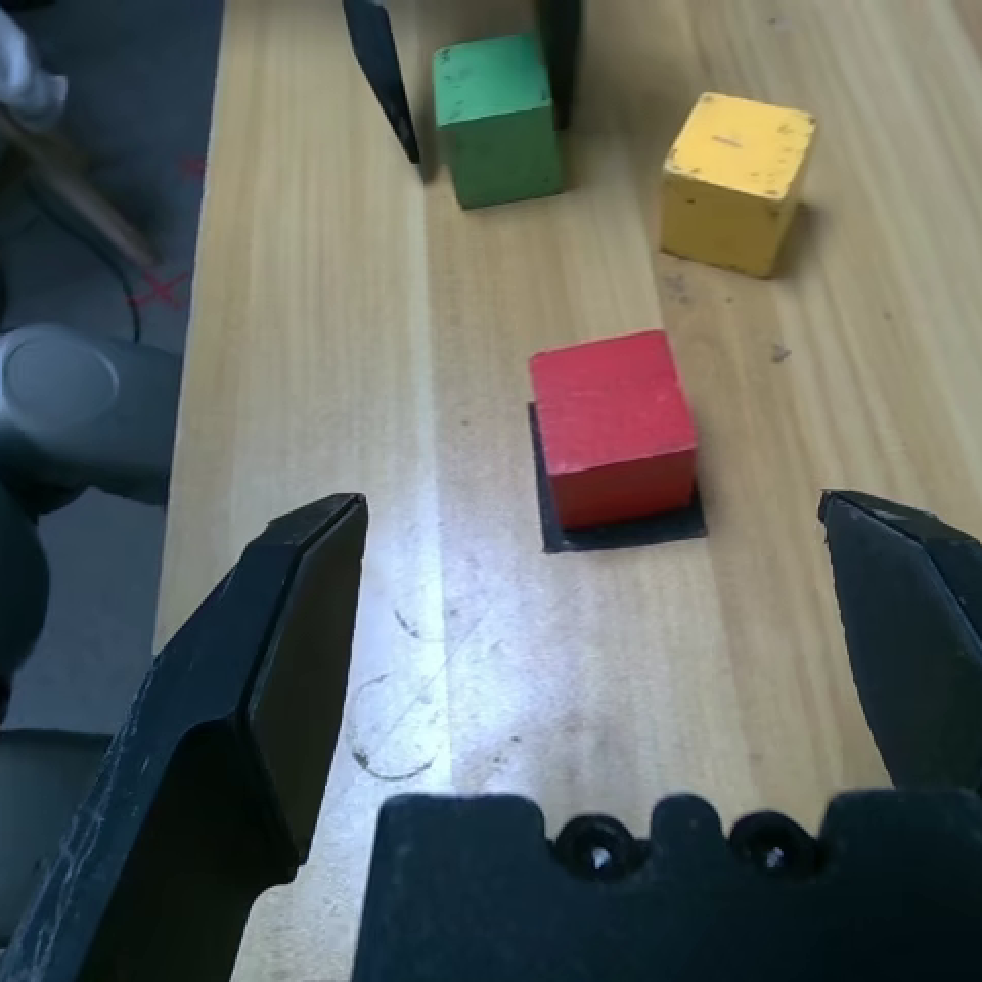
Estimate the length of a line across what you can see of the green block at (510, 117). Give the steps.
Real span ≈ 3.8 cm
Endpoints: (439, 130), (552, 111)
Apparent span = √((552 - 439)² + (130 - 111)²) = 115 px
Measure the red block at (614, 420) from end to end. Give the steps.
Real span ≈ 5.1 cm
Endpoints: (600, 340), (632, 515)
Apparent span = √((632 - 600)² + (515 - 340)²) = 178 px
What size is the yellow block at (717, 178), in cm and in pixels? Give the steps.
Real span ≈ 4.2 cm
Endpoints: (665, 166), (796, 197)
Apparent span = √((796 - 665)² + (197 - 166)²) = 135 px
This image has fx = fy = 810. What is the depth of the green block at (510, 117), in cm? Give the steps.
Distance = focal length × real span / apparent span = 810 × 3.8 / 115 = 26.8 cm
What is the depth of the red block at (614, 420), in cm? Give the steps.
Distance = focal length × real span / apparent span = 810 × 5.1 / 178 = 23.2 cm
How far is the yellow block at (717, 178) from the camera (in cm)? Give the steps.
Distance = focal length × real span / apparent span = 810 × 4.2 / 135 = 25.2 cm
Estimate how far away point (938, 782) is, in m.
0.089
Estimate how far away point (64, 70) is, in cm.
160.9
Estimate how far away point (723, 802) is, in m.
0.206
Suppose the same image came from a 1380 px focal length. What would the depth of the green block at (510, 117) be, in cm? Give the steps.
Distance = focal length × real span / apparent span = 1380 × 3.8 / 115 = 45.6 cm
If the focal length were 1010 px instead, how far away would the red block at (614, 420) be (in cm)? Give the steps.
Distance = focal length × real span / apparent span = 1010 × 5.1 / 178 = 28.9 cm
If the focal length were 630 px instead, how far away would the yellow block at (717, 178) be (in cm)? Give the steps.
Distance = focal length × real span / apparent span = 630 × 4.2 / 135 = 19.6 cm
